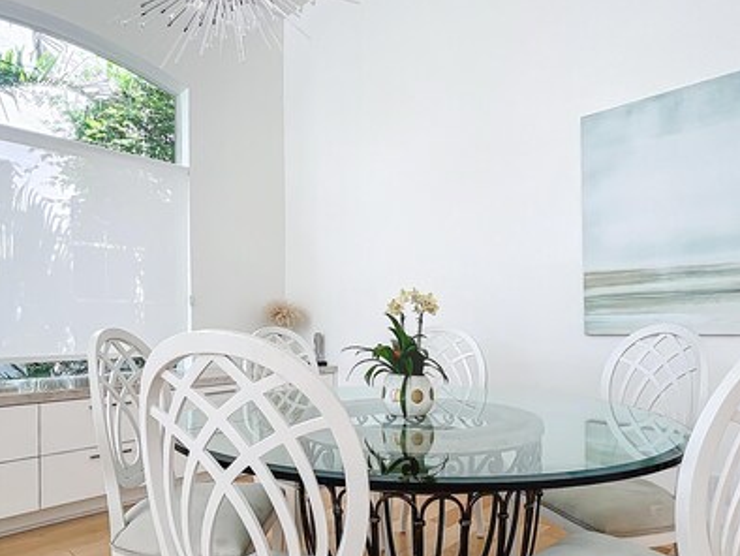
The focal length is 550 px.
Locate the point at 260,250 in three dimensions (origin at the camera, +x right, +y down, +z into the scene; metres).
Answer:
(-0.85, -0.20, 4.21)

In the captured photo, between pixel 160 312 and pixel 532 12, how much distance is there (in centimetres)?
281

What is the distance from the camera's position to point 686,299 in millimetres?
2352

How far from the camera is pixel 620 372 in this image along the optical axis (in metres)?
2.50

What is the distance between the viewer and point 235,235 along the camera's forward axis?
4042 mm

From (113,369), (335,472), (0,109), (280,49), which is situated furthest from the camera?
(280,49)

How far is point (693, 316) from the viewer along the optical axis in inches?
91.4

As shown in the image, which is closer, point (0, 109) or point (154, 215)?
point (0, 109)

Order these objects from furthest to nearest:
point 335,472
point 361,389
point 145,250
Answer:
point 145,250 → point 361,389 → point 335,472

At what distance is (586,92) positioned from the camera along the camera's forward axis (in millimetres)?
2769

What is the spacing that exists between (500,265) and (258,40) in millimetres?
2714

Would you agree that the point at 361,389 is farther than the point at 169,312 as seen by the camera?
No

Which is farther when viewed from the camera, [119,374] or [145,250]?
[145,250]

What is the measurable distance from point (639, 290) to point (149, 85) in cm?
326

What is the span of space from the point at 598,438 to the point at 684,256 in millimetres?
1351

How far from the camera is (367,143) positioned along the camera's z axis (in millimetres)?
3876

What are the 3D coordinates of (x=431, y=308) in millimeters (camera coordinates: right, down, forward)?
(192, 104, 1752)

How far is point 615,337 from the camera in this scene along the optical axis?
2578mm

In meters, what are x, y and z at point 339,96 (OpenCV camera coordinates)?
(-0.23, -1.31, 4.10)

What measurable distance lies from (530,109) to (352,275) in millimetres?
1588

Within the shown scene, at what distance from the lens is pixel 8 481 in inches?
94.0

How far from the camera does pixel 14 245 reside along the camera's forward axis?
2903 mm

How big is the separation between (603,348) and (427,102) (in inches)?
72.4
